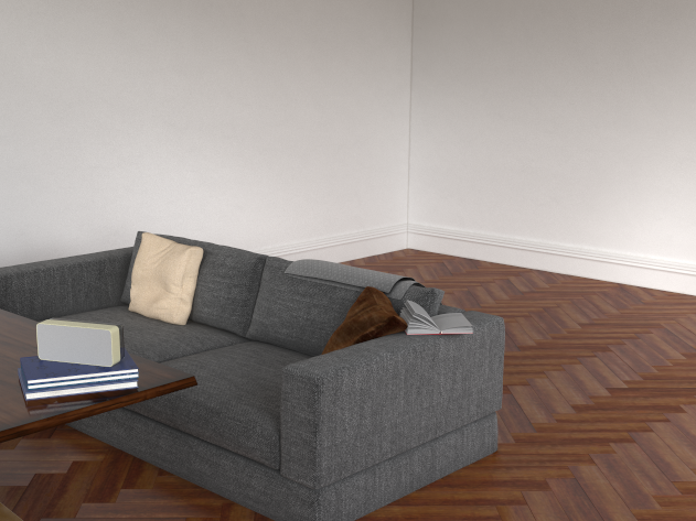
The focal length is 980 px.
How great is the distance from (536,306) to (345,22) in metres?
3.04

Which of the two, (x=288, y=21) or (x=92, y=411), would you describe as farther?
(x=288, y=21)

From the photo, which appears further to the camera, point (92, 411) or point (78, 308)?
point (78, 308)

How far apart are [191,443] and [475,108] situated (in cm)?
549

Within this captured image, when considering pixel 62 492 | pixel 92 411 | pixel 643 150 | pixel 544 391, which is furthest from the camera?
pixel 643 150

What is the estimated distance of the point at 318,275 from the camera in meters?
4.75

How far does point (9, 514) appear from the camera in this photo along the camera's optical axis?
11.4 feet

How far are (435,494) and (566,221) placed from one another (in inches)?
187

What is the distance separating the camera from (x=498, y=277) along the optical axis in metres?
8.30

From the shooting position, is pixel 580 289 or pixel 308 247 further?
pixel 308 247

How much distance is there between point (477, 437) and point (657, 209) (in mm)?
4079

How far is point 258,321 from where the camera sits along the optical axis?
4973mm

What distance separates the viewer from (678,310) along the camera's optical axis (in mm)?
7240

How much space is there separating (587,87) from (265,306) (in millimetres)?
4264

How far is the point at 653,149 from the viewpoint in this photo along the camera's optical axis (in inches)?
307

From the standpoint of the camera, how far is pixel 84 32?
6622 millimetres

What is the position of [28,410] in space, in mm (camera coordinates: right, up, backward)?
(-950, -445, -2854)

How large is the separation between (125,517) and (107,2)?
4110 millimetres

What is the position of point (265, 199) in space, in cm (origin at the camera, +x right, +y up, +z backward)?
(-69, 50, -810)

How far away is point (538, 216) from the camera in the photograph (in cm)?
856

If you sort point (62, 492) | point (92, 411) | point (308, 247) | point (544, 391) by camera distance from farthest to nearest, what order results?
1. point (308, 247)
2. point (544, 391)
3. point (62, 492)
4. point (92, 411)

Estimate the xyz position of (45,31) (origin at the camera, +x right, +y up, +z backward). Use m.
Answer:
(-1.98, 1.50, -6.41)

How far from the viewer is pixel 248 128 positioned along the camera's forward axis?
7.85m
